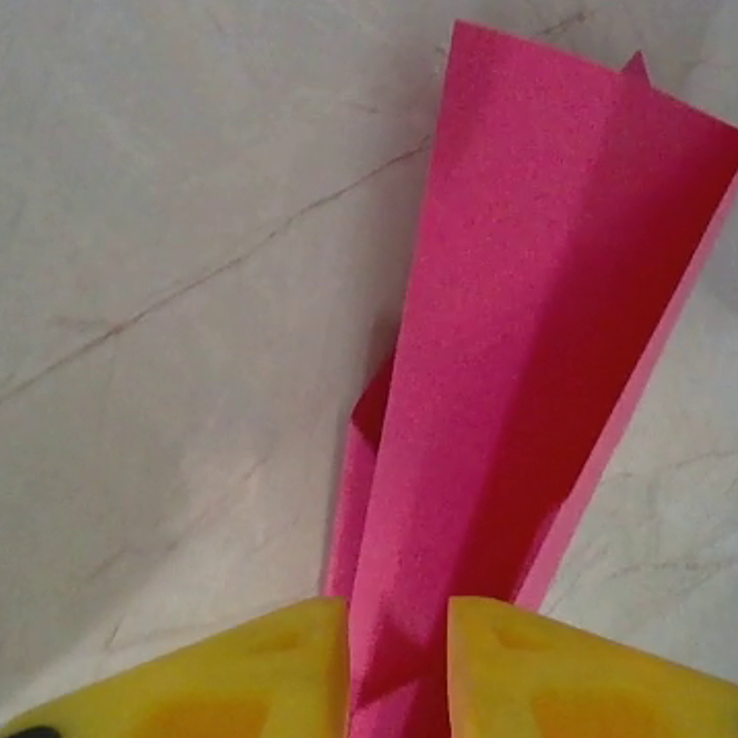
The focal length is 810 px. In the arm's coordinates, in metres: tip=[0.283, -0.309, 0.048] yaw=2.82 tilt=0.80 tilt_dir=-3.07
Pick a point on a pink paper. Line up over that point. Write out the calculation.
Pink paper: pixel (578, 192)
Spot straight below the gripper: (256, 562)
Error right in the picture ≈ 0.060 m
Error up in the picture ≈ 0.051 m
Picture right, in the arm's axes = (cos(yaw), sin(yaw)) = (cos(2.82), sin(2.82)) = (-0.949, 0.316)
Picture up, in the arm's axes = (-sin(yaw), cos(yaw)) = (-0.316, -0.949)
Move = error right × picture right + error up × picture up = 0.060 × (-0.949, 0.316) + 0.051 × (-0.316, -0.949) = (-0.073, -0.029) m
Goal = tip + move = (0.283, -0.309) + (-0.073, -0.029) = (0.210, -0.338) m
Length of the move = √((-0.073)² + (-0.029)²) = 0.079 m
Lined up before the move (within 0.02 m)? 0.079 ≥ 0.02, so no
